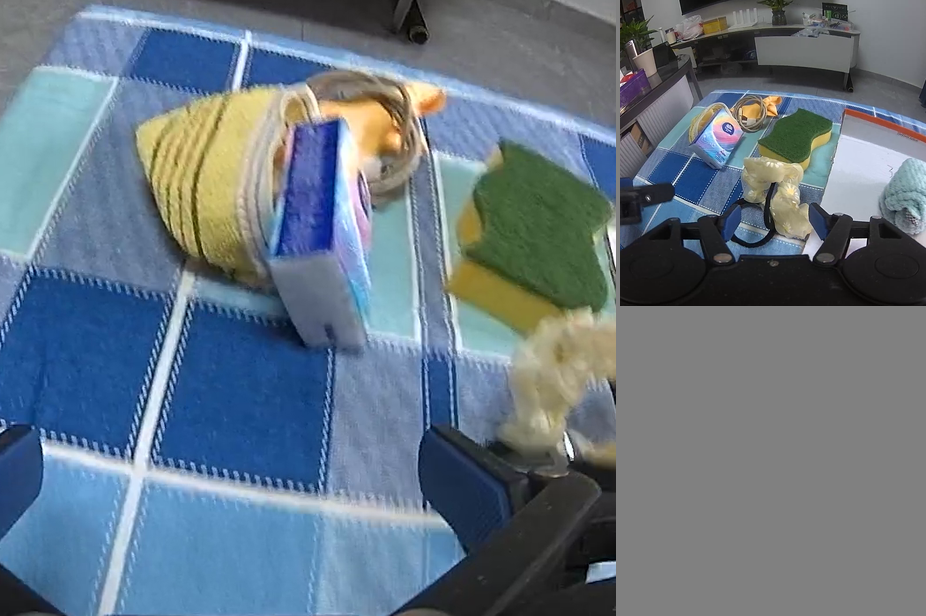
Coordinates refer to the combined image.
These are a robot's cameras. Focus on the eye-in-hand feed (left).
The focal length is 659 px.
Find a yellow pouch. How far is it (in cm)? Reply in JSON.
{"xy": [208, 174], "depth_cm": 24.2}
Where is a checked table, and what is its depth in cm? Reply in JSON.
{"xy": [77, 350], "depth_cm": 22.9}
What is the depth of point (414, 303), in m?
0.270
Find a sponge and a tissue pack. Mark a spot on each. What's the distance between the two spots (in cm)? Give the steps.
Sponge: pixel (535, 229), depth ≈ 27.3 cm
Tissue pack: pixel (319, 246), depth ≈ 21.0 cm
Offset across the image ≈ 11.0 cm
Depth offset = 27.3 − 21.0 = 6.3 cm
Distance = √(offset across the image² + depth offset²) = √(11.0² + 6.3²) = 12.7 cm
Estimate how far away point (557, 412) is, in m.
0.208
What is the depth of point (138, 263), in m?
0.260
